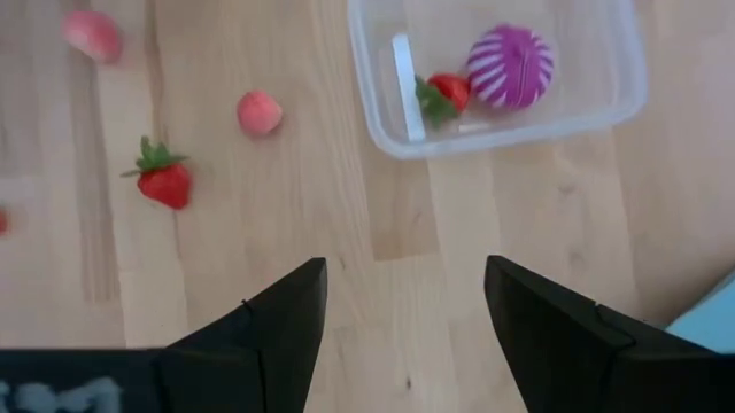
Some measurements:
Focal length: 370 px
estimated 3D distance, the spot at pixel <383, 303> to the spot at pixel <242, 396>	22.3 cm.
camera depth of the spot at pixel <539, 342>	7.7 cm.
dist the spot at pixel <493, 90> to the spot at pixel <539, 342>	20.3 cm.
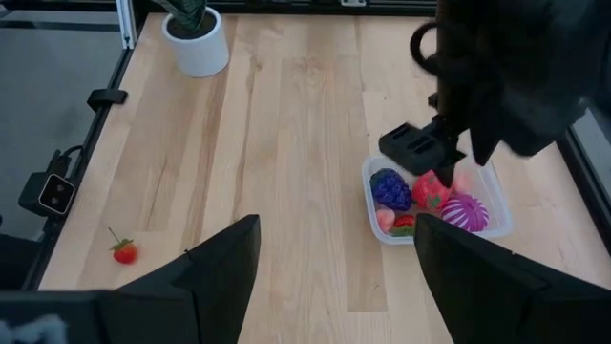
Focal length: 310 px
estimated 3D distance, the spot at pixel <247, 228> to the spot at pixel <383, 50>	57.8 cm.
camera depth of the spot at pixel <383, 50>	58.5 cm.
dist the spot at pixel <364, 152> to the spot at pixel <468, 197>	15.6 cm.
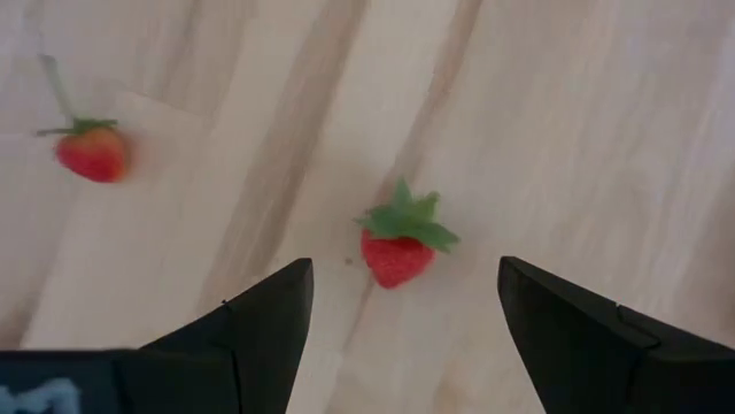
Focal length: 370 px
estimated 3D distance, the spot at pixel <575, 69> to the spot at pixel <79, 133>	22.1 cm.
camera depth of the spot at pixel <97, 227>	16.9 cm.
dist the spot at pixel <411, 257> to the spot at pixel <286, 188>	6.6 cm.
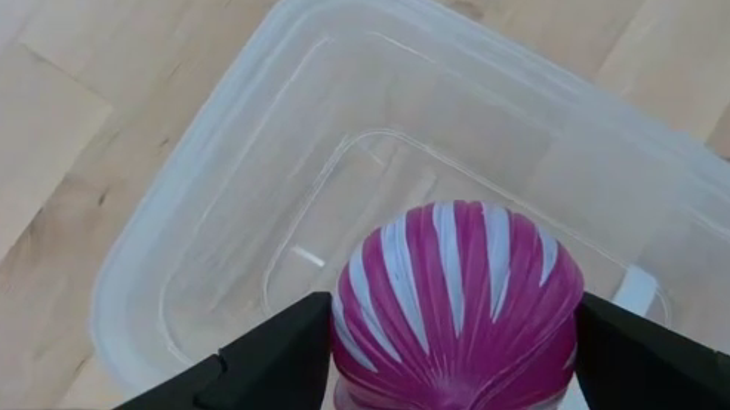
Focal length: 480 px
estimated 3D distance, the spot at pixel <729, 279> to the spot at pixel <222, 237>	17.9 cm.
camera depth of the spot at pixel <729, 279>	15.4 cm.
dist the spot at pixel <456, 224> to the spot at pixel <538, 197>	8.5 cm.
